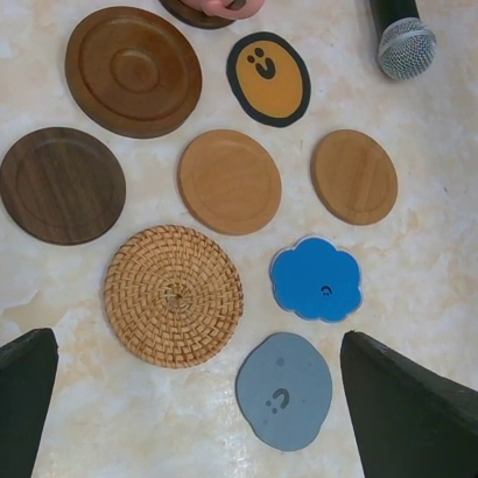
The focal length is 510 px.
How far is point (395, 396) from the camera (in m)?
0.107
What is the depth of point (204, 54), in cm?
43.3
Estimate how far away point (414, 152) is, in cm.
49.2
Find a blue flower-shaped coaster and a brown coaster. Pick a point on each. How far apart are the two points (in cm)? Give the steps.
Blue flower-shaped coaster: pixel (315, 273), depth ≈ 42.5 cm
Brown coaster: pixel (174, 280), depth ≈ 37.9 cm
Difference across the image ≈ 11.7 cm
Depth difference = 42.5 - 37.9 = 4.6 cm
Straight-line distance = √(difference across the image² + depth difference²) = √(11.7² + 4.6²) = 12.6 cm
